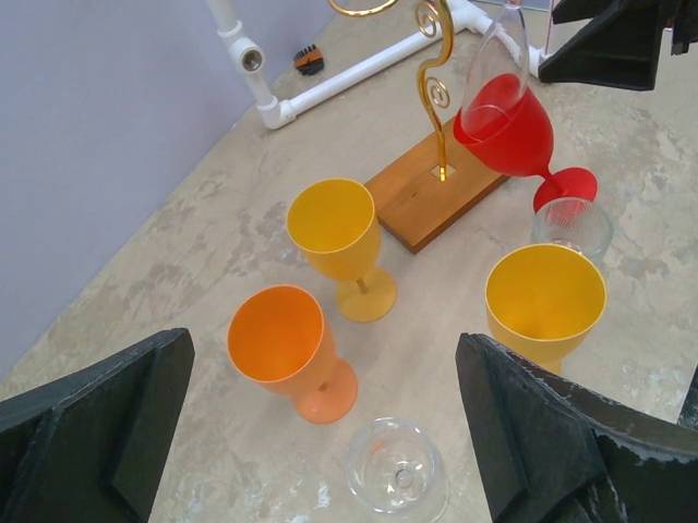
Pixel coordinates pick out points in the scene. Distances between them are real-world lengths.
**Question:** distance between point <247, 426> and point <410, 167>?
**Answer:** Roughly 14.9 inches

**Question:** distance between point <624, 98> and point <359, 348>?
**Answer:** Roughly 19.4 inches

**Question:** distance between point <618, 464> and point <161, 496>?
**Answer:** Roughly 21.0 inches

